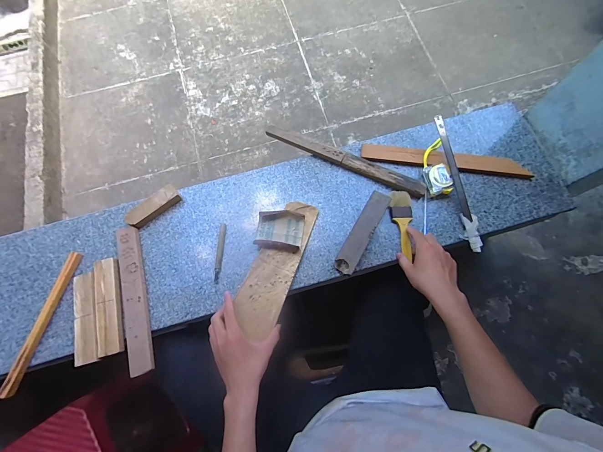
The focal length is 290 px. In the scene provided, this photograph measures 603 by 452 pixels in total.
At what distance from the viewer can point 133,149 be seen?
5.551 ft

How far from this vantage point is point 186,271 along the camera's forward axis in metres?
0.63

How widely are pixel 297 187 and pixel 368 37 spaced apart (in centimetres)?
181.2

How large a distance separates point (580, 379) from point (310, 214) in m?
1.25

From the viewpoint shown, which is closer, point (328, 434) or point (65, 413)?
point (328, 434)

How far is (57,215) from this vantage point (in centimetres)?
151.6

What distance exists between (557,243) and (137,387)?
70.90 inches

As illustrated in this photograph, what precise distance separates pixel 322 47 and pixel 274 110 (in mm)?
594

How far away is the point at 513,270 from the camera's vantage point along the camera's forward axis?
1.21 meters

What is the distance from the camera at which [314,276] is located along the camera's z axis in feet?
2.02

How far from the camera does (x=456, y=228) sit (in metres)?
0.63

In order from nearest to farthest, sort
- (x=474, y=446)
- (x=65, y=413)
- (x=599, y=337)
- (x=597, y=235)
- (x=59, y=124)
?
(x=474, y=446) → (x=65, y=413) → (x=599, y=337) → (x=597, y=235) → (x=59, y=124)

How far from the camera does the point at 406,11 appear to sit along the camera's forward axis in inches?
80.25

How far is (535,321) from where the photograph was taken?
3.815ft

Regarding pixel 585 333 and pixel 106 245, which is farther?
pixel 585 333

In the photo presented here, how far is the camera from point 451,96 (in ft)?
5.83

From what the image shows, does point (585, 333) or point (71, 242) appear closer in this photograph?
point (71, 242)

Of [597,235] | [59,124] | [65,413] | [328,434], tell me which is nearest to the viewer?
[328,434]

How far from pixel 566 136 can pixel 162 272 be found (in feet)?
3.05

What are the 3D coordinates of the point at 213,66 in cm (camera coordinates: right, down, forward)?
(-56.6, -102.3, 186.1)

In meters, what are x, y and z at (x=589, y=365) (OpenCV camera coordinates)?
(1.081, 0.523, 1.088)

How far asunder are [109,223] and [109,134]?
1382mm

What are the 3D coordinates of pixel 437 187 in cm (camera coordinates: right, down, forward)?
(29.9, -8.5, 63.5)
